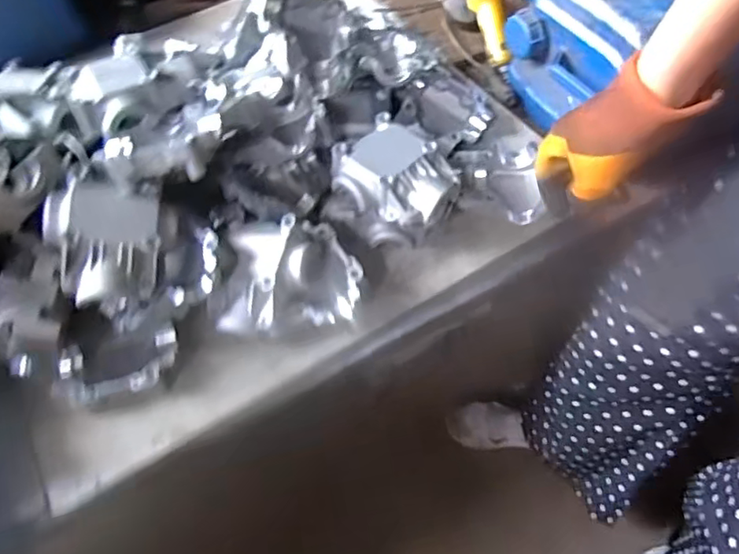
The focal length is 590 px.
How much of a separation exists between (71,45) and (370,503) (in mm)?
1028

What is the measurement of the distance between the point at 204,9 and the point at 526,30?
63.8 cm

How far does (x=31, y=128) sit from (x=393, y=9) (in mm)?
667

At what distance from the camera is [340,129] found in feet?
2.654

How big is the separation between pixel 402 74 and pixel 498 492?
740 mm

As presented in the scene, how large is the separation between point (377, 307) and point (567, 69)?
0.443m

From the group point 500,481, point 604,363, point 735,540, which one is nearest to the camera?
point 735,540

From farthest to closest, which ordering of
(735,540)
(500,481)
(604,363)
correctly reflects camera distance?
1. (500,481)
2. (604,363)
3. (735,540)

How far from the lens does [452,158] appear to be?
83.3cm

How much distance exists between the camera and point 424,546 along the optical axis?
1017 millimetres

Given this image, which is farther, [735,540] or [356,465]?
[356,465]

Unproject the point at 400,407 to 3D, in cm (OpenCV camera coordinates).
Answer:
(5.9, 25.1, 114.1)

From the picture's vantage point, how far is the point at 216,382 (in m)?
0.695

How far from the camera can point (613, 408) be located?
0.763 m

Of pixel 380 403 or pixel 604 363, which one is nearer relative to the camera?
pixel 604 363

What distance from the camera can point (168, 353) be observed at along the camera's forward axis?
67.5cm

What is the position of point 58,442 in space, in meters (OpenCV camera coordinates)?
(-0.346, 0.184, 0.657)

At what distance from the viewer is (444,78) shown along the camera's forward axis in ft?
2.935

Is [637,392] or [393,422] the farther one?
[393,422]

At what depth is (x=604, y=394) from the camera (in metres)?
0.736

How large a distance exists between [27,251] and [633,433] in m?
0.778

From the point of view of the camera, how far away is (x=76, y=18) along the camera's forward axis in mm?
1097

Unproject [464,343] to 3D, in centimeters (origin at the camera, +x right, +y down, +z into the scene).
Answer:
(18.6, 13.0, 116.2)
